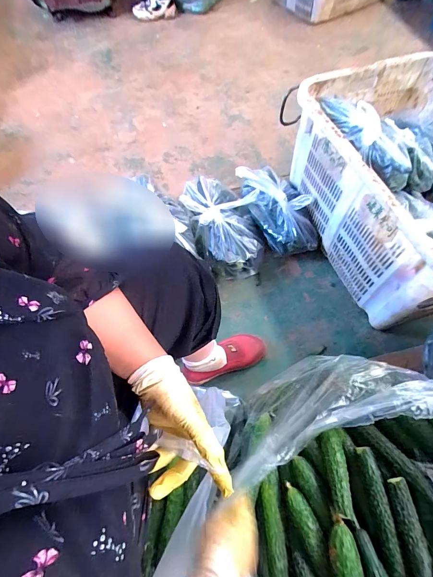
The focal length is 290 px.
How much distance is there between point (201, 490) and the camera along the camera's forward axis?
0.413 m

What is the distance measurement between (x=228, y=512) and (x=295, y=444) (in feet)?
0.449

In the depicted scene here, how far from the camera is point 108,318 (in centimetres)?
34.4

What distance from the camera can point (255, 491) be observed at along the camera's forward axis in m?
0.510

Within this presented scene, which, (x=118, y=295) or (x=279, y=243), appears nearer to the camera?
(x=118, y=295)

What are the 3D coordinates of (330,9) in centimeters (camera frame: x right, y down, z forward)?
(69.0, -168.2, 180.6)

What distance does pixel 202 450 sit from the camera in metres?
0.287

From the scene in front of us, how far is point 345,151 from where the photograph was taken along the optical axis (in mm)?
695

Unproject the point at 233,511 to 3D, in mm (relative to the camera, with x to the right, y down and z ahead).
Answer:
(25, 323, 412)

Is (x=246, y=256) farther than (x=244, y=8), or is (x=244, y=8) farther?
(x=244, y=8)

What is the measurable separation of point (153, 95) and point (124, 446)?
139.7 centimetres

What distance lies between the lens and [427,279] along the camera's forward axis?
1.911 feet

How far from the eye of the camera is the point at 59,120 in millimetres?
1174

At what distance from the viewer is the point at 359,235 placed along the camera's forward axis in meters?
0.762

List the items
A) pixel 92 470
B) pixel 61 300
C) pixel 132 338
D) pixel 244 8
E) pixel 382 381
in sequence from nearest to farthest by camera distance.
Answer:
pixel 92 470 → pixel 61 300 → pixel 132 338 → pixel 382 381 → pixel 244 8

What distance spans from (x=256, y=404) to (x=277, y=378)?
72 mm

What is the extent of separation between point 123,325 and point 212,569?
31.9cm

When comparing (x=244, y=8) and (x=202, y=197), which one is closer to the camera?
(x=202, y=197)

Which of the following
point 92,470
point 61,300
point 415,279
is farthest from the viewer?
point 415,279

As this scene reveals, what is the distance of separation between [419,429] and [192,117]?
130.9 centimetres

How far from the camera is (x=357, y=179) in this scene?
0.680 m

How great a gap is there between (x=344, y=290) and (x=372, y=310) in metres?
0.121

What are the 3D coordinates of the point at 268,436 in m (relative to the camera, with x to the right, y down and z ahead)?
(0.091, 0.263, 0.508)
